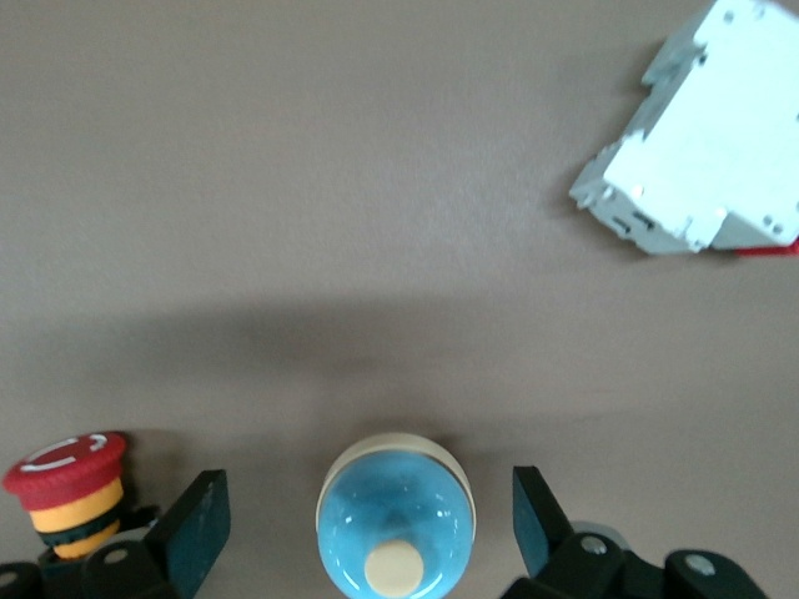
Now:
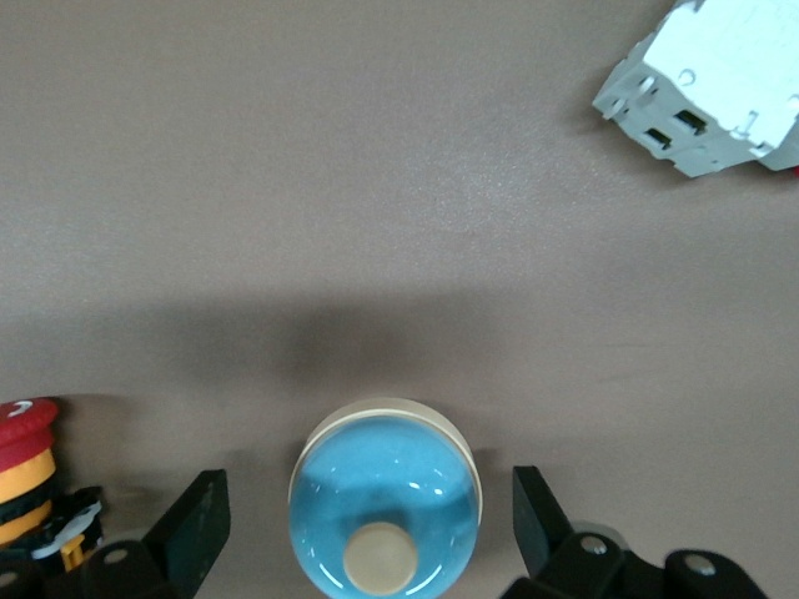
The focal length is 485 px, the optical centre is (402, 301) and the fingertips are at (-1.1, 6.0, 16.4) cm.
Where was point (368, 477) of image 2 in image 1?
[383, 502]
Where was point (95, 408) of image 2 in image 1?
[155, 441]
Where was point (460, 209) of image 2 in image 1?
[460, 269]
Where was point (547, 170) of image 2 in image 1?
[532, 246]
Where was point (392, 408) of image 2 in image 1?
[402, 443]
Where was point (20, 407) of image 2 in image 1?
[97, 441]
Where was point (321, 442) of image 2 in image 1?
[343, 471]
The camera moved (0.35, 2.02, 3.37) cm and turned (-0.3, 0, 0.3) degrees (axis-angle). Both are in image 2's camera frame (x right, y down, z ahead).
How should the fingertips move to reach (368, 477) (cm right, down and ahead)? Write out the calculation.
Match in image 1: (383, 502)
Lens distortion: small
Corrected for the turn = (383, 502) rotated by (0.3, 0, -0.3) degrees = (384, 499)
Shift in y = 499 - 477 = 22 px
Pixels from centre = 499 - 301 = 198 px
Depth = (focal length * move down - pixels from centre * move ahead) / shift = (485 * 2.02 - 198 * 3.37) / 22 = (979.7 - 667.26) / 22 = 312.44 / 22 = 14.2 cm
Right of the camera = (x - centre x) * depth / focal length = (368 - 402) * 14.2 / 485 = -1.0 cm
Down from the camera = (y - centre y) * depth / focal length = (477 - 301) * 14.2 / 485 = 5.2 cm
From the fingertips = (right, down, depth) - fingertips = (-1.0, 5.2, 14.2) - (-1.1, 6.0, 16.4) = (0.1, -0.8, -2.2) cm
Would closing now pinch that exact spot? maybe
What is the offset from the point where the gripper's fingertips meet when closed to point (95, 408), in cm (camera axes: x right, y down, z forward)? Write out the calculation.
Match in image 1: (155, 441)
Lens distortion: small
Corrected for the turn = (155, 441) rotated by (0.3, 0, -0.3) degrees = (156, 440)
Shift in x = 156 - 95 = 61 px
Pixels from centre = 156 - 402 = -246 px
Depth = (focal length * move right - pixels from centre * move ahead) / shift = (485 * 0.35 - (-246) * 3.37) / 61 = (169.75 - (-829.02)) / 61 = 998.77 / 61 = 16.4 cm
Right of the camera = (x - centre x) * depth / focal length = (95 - 402) * 16.4 / 485 = -10.4 cm
Down from the camera = (y - centre y) * depth / focal length = (408 - 301) * 16.4 / 485 = 3.6 cm
From the fingertips = (right, down, depth) - fingertips = (-10.4, 3.6, 16.4) - (-1.1, 6.0, 16.4) = (-9.3, -2.4, 0.0) cm
Would closing now pinch that exact spot? no
